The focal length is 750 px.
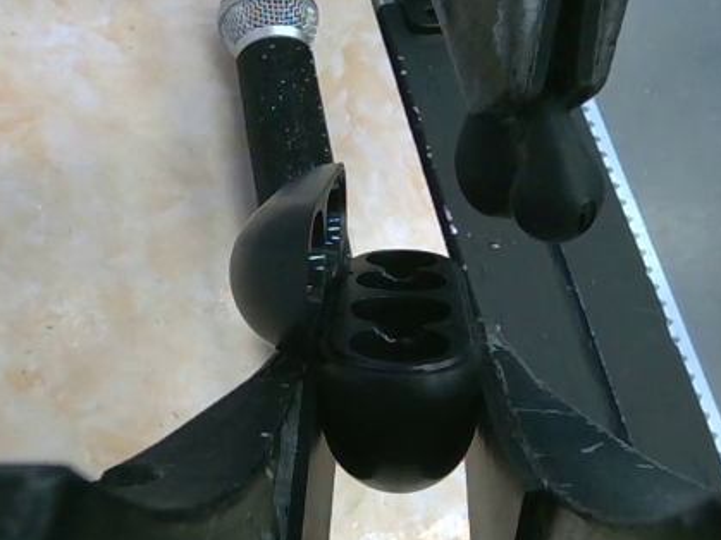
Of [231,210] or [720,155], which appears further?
[720,155]

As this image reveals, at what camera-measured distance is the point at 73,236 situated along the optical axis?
34.1 centimetres

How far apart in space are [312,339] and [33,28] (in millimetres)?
334

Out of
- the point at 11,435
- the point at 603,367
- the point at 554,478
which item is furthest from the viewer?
the point at 603,367

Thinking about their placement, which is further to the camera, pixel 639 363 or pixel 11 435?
pixel 639 363

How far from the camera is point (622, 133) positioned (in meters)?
0.464

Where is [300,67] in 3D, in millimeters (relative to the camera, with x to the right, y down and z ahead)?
(-29, -99, 362)

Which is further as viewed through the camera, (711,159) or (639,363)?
(711,159)

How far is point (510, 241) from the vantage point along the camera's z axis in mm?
409

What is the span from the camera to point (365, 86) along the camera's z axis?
0.422 meters

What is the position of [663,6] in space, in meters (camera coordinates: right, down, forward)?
(0.221, -0.193, 0.524)

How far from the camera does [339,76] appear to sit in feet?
1.375

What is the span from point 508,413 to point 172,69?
339mm

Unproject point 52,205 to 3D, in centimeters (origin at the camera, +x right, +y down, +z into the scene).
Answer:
(-14.0, -3.0, 34.3)

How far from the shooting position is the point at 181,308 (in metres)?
0.343

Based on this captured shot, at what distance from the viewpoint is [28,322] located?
32.2cm

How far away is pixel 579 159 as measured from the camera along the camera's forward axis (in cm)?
9.4

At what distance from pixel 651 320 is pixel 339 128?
0.205m

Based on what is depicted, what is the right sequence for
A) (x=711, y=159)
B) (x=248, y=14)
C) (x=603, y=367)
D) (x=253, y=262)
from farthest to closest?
(x=711, y=159)
(x=603, y=367)
(x=248, y=14)
(x=253, y=262)

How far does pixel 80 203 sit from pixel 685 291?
335mm

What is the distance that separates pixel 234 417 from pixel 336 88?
343 millimetres

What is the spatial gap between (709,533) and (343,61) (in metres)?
0.412

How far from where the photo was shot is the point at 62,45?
1.229ft
